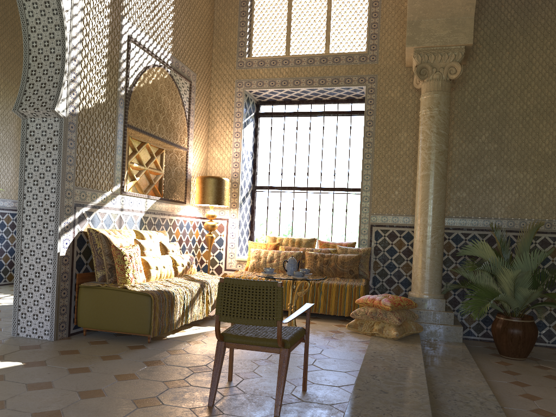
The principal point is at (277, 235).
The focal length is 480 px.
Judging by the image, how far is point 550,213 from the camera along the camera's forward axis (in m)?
9.60

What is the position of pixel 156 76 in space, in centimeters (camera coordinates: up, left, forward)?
(299, 228, 903)

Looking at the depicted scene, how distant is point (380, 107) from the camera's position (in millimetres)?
10464

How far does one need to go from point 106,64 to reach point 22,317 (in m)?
4.02

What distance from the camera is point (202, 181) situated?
405 inches

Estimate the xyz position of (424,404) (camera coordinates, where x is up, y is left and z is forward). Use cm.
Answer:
(-170, -147, 483)

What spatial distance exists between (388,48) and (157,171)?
5609 millimetres

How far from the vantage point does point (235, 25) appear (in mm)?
11338

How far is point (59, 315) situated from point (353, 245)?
604 cm

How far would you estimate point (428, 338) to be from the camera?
894 centimetres

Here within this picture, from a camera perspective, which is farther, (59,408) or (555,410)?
(555,410)

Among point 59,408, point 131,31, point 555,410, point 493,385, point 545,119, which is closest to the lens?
point 59,408

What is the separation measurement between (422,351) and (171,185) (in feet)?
19.7

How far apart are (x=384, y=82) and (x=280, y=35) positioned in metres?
2.78

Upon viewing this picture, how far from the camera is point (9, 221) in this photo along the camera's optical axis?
12.2 metres

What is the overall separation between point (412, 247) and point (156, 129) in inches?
227

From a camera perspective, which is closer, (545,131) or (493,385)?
(493,385)

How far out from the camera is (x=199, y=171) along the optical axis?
1110 centimetres

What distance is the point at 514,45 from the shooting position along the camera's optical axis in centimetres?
979

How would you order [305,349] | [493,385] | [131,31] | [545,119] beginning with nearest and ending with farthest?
[305,349], [493,385], [131,31], [545,119]

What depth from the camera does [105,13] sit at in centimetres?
745

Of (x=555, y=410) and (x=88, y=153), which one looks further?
(x=88, y=153)

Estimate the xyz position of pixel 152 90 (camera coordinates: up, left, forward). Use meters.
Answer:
(2.68, 2.33, 8.91)
